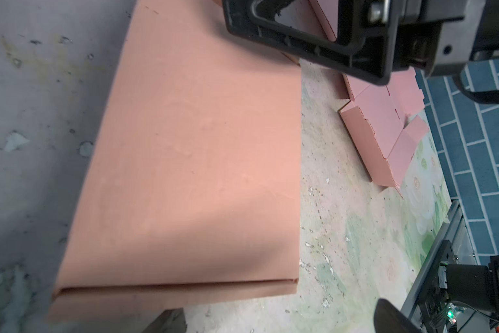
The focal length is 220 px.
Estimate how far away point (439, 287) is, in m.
0.36
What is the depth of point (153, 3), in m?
0.10
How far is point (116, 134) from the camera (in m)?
0.08
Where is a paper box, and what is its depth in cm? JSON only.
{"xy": [185, 229], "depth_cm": 9.3}
